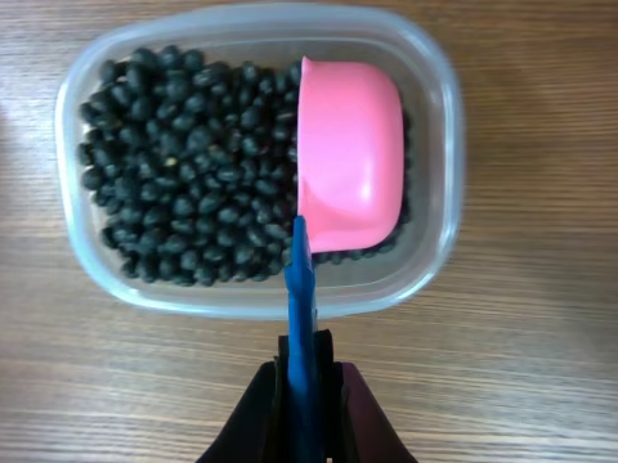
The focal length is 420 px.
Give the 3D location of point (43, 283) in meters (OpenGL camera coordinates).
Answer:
(-0.167, -0.033, -0.262)

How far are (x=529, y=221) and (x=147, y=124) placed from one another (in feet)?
0.646

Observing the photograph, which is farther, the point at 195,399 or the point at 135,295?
the point at 195,399

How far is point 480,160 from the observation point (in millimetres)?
222

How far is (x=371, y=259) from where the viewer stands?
19.7 cm

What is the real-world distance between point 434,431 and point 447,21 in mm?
232

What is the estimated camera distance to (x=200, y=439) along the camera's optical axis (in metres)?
0.268

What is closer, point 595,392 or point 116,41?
point 116,41

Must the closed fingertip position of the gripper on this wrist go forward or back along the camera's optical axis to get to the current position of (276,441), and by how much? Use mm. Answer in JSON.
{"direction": "back", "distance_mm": 27}

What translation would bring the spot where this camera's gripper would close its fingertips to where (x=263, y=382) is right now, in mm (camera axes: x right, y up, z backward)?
(-9, 6, 15)

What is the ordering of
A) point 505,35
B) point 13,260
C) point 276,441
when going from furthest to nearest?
point 13,260 → point 505,35 → point 276,441

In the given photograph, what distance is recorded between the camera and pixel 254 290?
0.186 meters

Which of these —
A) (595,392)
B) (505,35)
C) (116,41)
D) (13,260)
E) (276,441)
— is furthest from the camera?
(13,260)

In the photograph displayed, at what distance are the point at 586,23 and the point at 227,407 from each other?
29.2 centimetres

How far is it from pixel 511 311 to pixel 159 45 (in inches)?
8.69

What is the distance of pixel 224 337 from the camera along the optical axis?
0.836ft

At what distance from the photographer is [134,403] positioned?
0.269 metres

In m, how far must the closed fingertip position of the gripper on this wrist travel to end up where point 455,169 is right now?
0.097

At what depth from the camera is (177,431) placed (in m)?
0.269

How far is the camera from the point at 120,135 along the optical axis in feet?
0.552

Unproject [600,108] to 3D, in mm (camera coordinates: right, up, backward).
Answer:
(150, 63, -212)

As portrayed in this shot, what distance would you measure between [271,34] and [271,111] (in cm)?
3.1

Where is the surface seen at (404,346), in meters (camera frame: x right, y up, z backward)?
(0.056, -0.067, -0.243)

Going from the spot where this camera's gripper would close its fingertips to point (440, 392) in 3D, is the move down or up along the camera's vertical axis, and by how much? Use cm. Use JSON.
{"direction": "down", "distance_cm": 6.1}

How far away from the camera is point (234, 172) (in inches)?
6.90

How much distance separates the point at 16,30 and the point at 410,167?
236mm

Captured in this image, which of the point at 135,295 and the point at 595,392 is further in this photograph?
the point at 595,392
